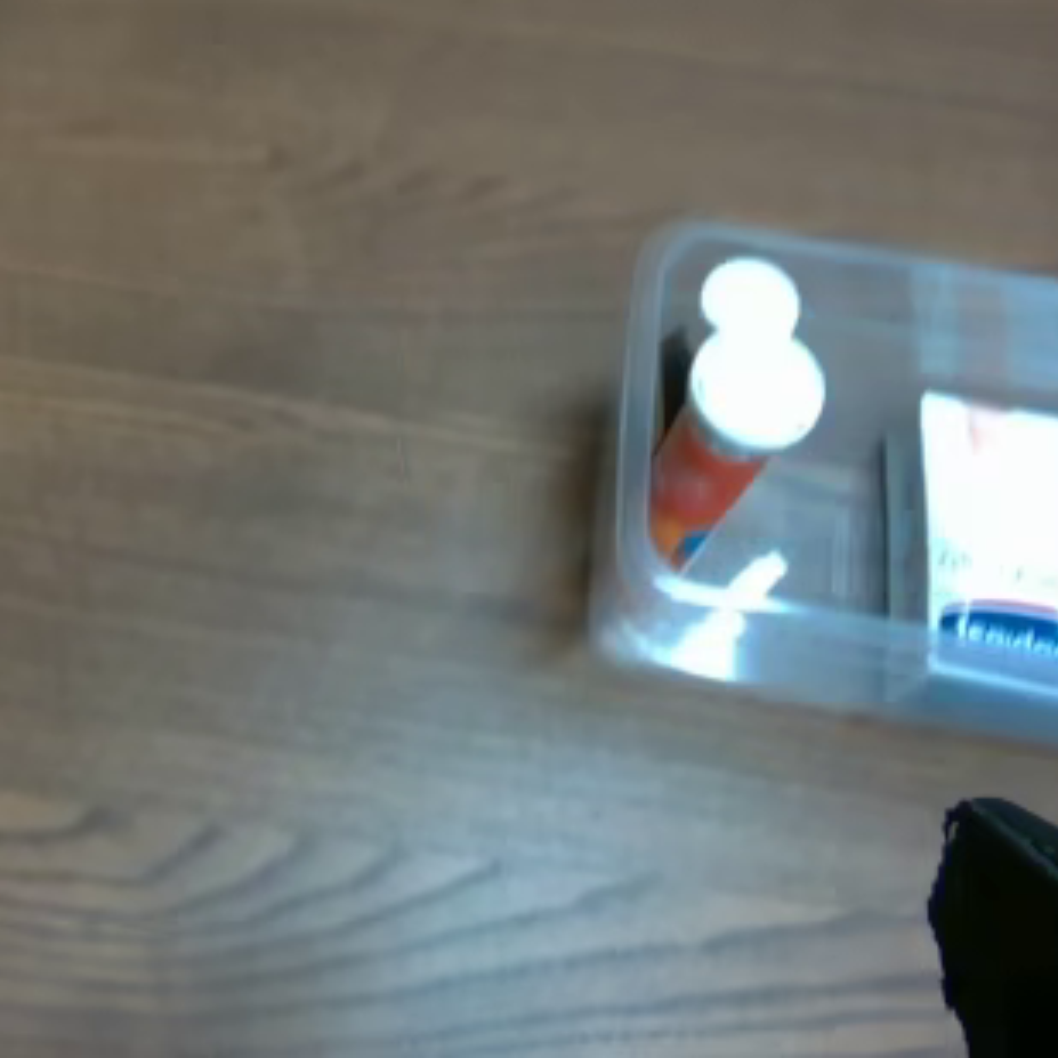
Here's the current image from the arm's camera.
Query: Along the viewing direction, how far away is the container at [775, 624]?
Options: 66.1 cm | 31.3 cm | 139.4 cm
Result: 31.3 cm
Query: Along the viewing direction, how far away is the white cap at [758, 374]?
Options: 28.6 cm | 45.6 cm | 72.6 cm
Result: 28.6 cm
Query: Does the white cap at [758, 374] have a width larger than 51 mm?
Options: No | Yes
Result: No
